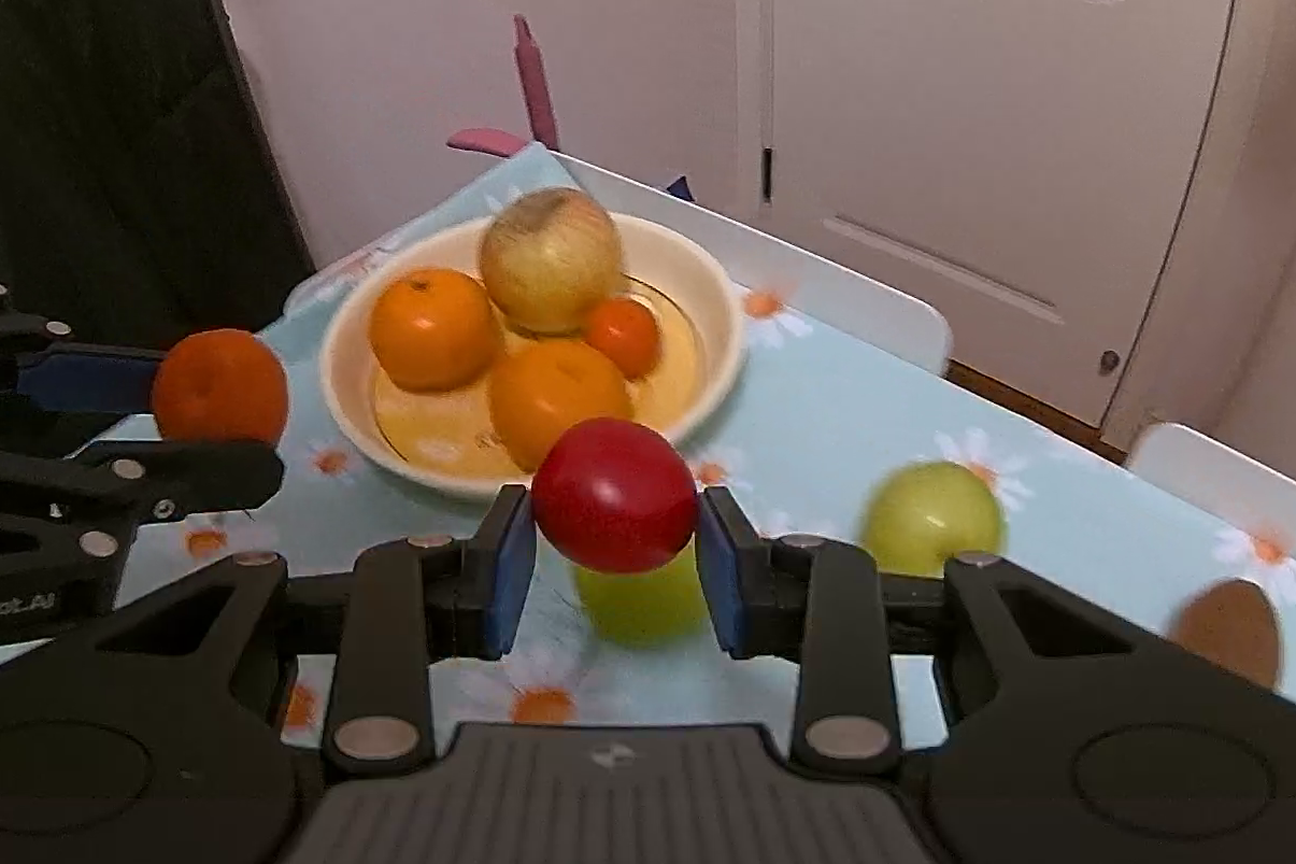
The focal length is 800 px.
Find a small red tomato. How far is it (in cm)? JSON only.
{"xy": [612, 491], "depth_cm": 13.3}
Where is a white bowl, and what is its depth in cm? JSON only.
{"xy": [660, 257], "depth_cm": 42.1}
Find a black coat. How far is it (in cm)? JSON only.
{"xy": [3, 87], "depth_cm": 41.5}
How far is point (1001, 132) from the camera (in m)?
1.117
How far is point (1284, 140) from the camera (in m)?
0.775
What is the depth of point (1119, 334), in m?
1.126
